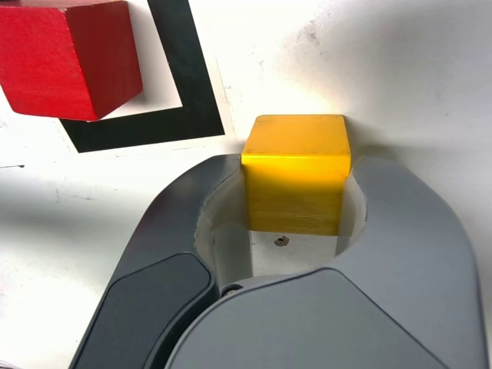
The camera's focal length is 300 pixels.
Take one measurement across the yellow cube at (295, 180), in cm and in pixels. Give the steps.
Real size ≈ 5.3 cm
Edges: (295, 115), (295, 232)
Apparent size = 232 - 115 = 117 px
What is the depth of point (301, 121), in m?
0.133
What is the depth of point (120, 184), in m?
0.193
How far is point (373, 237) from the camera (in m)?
0.069
